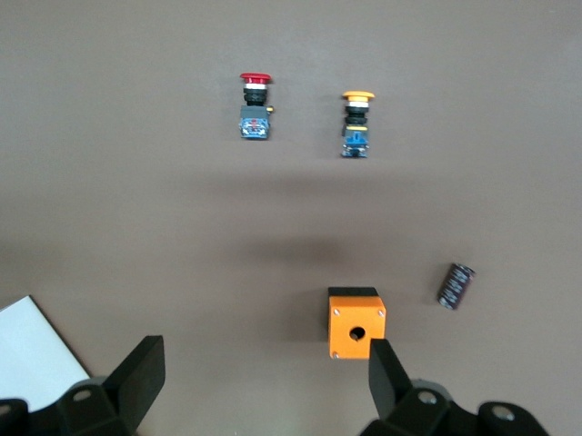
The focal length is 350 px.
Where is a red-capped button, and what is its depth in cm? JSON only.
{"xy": [251, 77], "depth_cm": 42.3}
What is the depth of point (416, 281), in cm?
52.1
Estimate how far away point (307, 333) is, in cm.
54.7
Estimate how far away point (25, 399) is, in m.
0.464
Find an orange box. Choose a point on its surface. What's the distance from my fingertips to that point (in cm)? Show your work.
Where the fingertips would meet: at (270, 347), depth ≈ 16.4 cm
Orange box: at (358, 313), depth ≈ 46.7 cm
Ahead = object depth - fingertip depth = 46.7 - 16.4 = 30.3 cm
Right of the fingertips ≈ 9.8 cm
Down from the fingertips ≈ 6.6 cm
Distance = sqrt(ahead^2 + right^2 + down^2) = sqrt(30.3^2 + 9.8^2 + 6.6^2) = 32.5 cm
